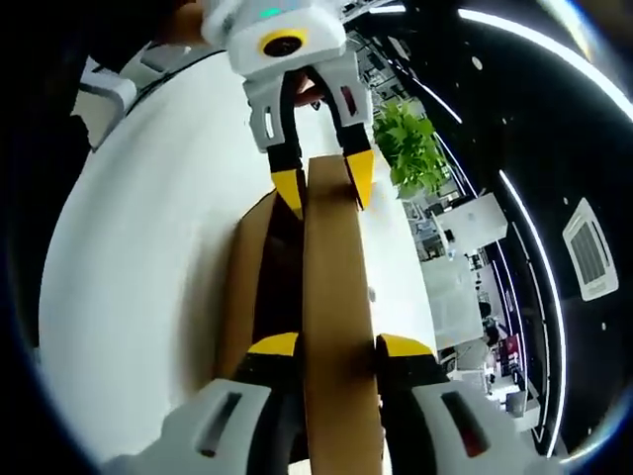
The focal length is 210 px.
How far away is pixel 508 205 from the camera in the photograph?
138.19 inches

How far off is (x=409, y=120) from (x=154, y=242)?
2.330 feet

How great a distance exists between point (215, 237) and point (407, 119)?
64.2 centimetres

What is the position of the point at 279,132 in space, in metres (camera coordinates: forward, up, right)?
(0.146, 0.087, -0.042)

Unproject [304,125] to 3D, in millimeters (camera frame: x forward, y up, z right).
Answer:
(562, 355, -85)

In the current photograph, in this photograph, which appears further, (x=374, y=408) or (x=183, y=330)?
(x=183, y=330)

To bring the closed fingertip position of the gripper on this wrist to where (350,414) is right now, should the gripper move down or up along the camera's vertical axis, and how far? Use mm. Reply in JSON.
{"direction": "down", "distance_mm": 31}

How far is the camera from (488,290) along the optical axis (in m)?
4.29

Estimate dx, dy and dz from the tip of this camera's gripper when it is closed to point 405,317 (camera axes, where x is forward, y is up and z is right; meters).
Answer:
(0.489, -0.189, 0.225)

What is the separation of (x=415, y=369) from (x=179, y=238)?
0.835 ft

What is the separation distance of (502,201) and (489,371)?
150.31 inches

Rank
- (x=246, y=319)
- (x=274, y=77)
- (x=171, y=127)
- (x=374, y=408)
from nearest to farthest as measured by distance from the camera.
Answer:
1. (x=374, y=408)
2. (x=274, y=77)
3. (x=246, y=319)
4. (x=171, y=127)

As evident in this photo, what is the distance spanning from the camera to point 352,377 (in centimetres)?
9.0

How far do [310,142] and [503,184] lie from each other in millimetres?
4881

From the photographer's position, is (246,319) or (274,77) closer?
(274,77)

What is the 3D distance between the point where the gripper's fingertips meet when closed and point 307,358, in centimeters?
4.0

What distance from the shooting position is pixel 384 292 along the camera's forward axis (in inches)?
21.94

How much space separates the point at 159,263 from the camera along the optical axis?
168 mm

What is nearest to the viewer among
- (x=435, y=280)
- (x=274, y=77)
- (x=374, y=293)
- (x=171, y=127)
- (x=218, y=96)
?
(x=274, y=77)

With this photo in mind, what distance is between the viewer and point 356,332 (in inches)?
4.09

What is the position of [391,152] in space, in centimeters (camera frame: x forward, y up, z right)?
(61.7, 28.9, 19.2)

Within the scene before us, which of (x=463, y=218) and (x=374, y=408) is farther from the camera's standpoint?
(x=463, y=218)

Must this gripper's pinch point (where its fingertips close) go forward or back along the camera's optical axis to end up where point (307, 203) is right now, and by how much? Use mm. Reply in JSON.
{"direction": "forward", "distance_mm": 37}

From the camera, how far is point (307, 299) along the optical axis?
0.382ft

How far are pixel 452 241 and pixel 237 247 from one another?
5580 mm

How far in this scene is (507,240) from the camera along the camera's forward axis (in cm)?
398.8

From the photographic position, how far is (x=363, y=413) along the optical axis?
0.256ft
